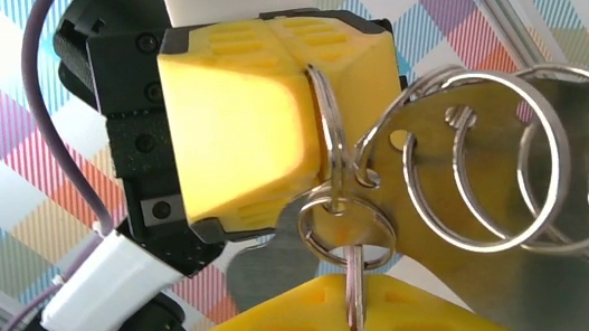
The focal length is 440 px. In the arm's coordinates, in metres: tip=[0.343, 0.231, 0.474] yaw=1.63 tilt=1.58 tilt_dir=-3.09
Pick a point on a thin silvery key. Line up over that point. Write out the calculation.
Thin silvery key: at (353, 272)
Spot straight below the gripper: (356, 299)
Offset right in the picture ≈ 0.008 m
Offset up in the picture ≈ -0.007 m (as if seen from straight overhead; perspective puts the point's pixel above the landing spot)
Picture right, in the arm's axes = (cos(yaw), sin(yaw)) = (cos(1.63), sin(1.63)) = (-0.059, 0.998)
Picture up, in the arm's axes = (-sin(yaw), cos(yaw)) = (-0.998, -0.059)
Move = offset right · picture right + offset up · picture up = 0.008 · (-0.059, 0.998) + (-0.007) · (-0.998, -0.059) = (0.007, 0.008) m
Goal = tip + move = (0.343, 0.231) + (0.007, 0.008) = (0.350, 0.239) m
Length of the move = √(0.007² + 0.008²) = 0.011 m
Already lined up (within 0.02 m)? 0.011 < 0.02, so yes
